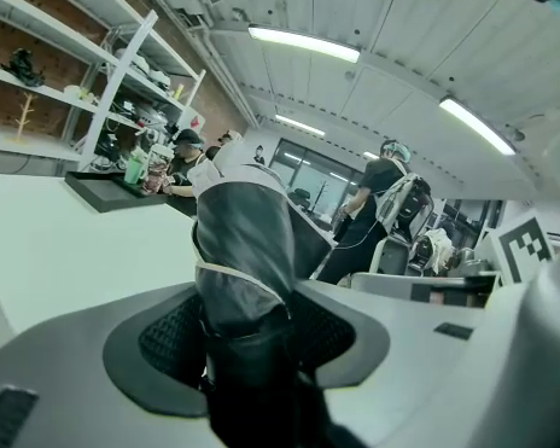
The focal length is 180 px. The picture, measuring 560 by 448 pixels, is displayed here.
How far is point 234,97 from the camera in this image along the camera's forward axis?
333.1 centimetres

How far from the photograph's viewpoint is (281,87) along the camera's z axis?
3032mm

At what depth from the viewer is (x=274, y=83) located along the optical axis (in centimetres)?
297.8

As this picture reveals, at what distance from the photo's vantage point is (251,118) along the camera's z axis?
422.1 centimetres

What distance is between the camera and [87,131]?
3.520 ft

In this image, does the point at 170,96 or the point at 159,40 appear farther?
the point at 170,96

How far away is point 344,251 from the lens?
129.3 cm

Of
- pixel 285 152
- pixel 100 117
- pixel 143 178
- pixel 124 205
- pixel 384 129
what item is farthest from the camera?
pixel 285 152

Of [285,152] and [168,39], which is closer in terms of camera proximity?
[168,39]

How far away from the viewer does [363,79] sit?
2019 mm

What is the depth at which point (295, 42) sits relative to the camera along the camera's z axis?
4.419 feet

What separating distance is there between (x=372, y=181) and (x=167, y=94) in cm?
204.6

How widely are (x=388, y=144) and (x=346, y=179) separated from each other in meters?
3.502

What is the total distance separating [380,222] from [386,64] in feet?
6.011

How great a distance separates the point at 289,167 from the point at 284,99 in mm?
1724

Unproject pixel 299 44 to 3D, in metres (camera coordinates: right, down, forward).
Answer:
(0.302, -1.795, 1.346)

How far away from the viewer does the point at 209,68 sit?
7.631 feet

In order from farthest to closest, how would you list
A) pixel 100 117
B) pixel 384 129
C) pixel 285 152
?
1. pixel 285 152
2. pixel 384 129
3. pixel 100 117

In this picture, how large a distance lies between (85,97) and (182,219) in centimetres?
148.6

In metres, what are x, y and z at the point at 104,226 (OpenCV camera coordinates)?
(-0.401, 0.023, 0.307)

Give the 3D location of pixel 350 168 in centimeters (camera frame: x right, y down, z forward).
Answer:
(188.9, -139.7, 462.9)

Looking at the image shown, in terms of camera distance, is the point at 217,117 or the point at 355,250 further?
the point at 217,117

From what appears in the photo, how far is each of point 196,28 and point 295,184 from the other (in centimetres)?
393.0
